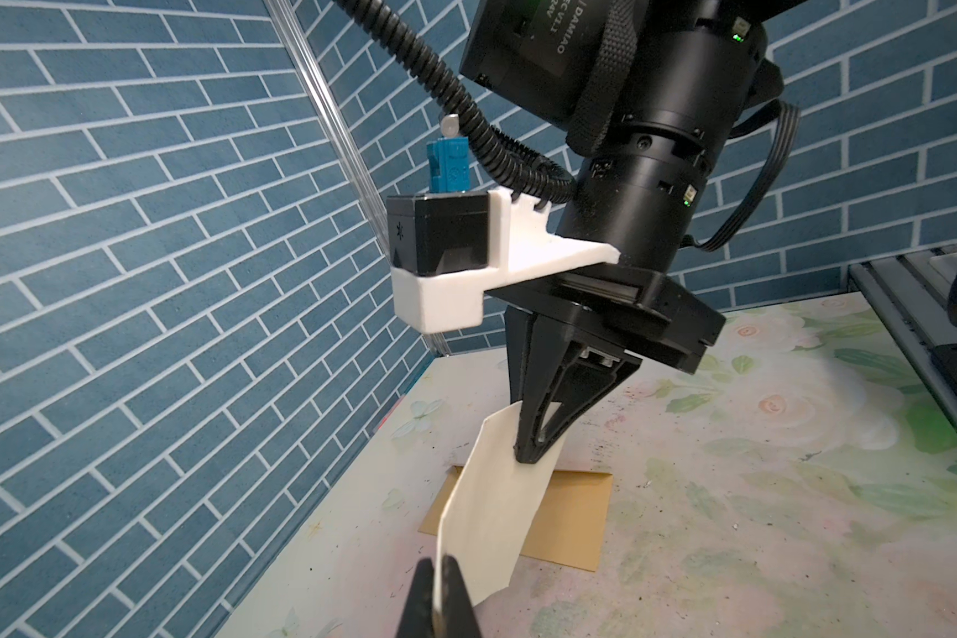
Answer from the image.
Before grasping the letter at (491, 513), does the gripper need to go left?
No

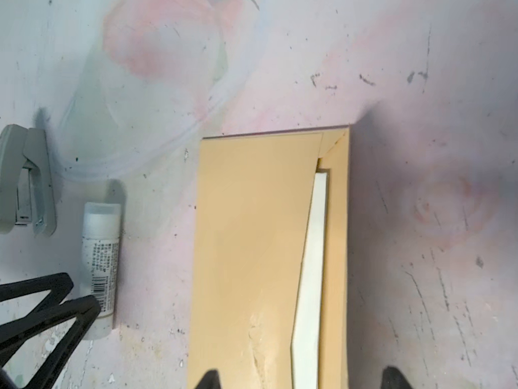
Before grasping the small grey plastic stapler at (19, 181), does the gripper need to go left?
Yes

